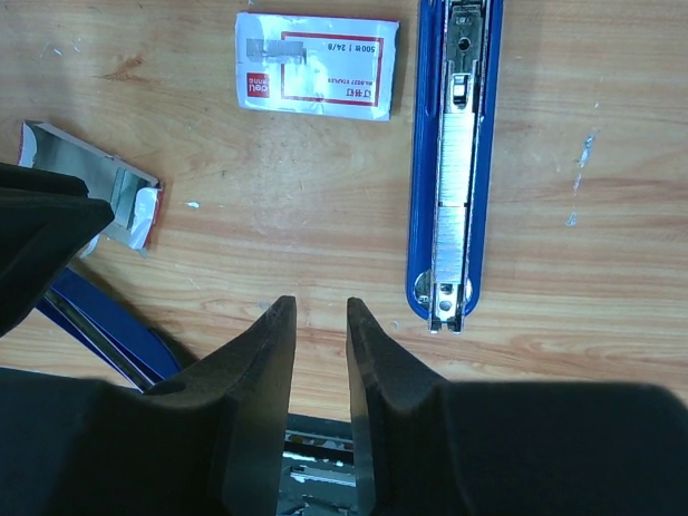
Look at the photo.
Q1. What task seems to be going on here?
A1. It looks like a stapler is being loaded with staples.

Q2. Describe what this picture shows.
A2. A gripper is over a wooden table with an open blue stapler, a white and red box of staples, an opened small box and another blue object at the left.

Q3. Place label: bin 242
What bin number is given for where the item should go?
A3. Bin 242

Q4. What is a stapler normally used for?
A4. It is used to fasten sheets of paper together with small metal staples.

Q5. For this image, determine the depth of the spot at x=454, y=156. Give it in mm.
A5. Looks like 173 mm.

